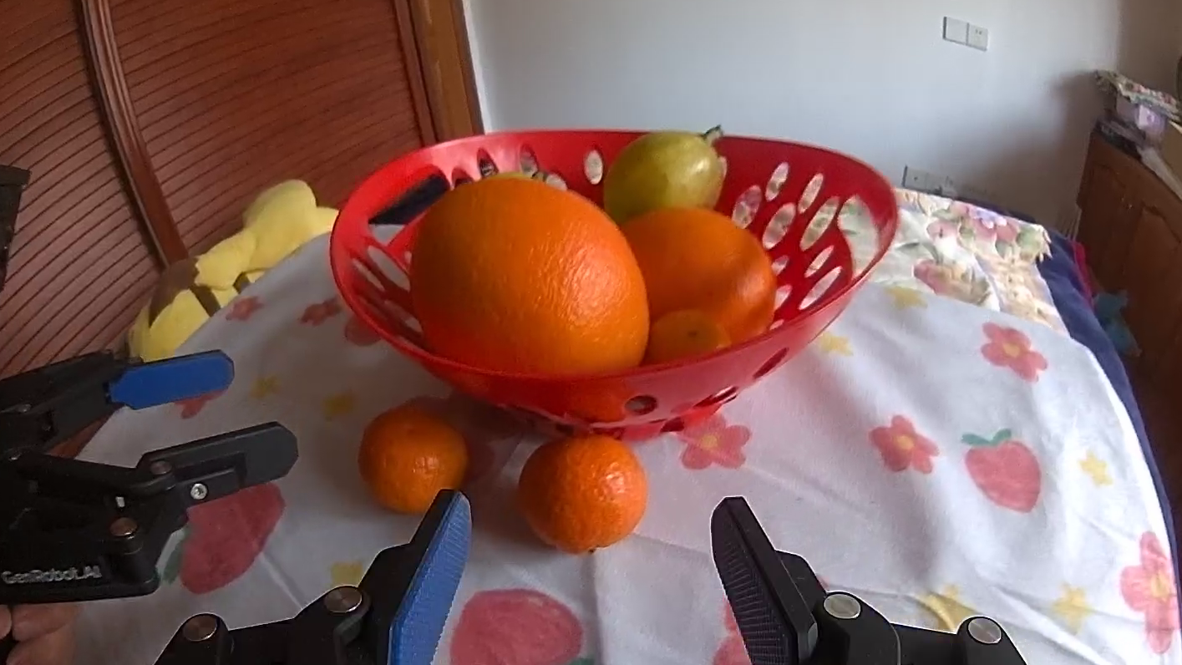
[request] If the photo were rotated 180 degrees, would the small orange near (581,487) be to the left or right of the yellow plush toy near (284,215)?
(a) left (b) right
[reply] a
[request] If you listed the objects in the order a Hebrew reader scans a line, which comes last, the small orange near (581,487) or the yellow plush toy near (284,215)?
(a) the yellow plush toy (b) the small orange
[reply] a
[request] If a depth cutoff kept only the closer of the small orange near (581,487) and the yellow plush toy near (284,215), would the small orange near (581,487) be cut out?
(a) yes (b) no
[reply] b
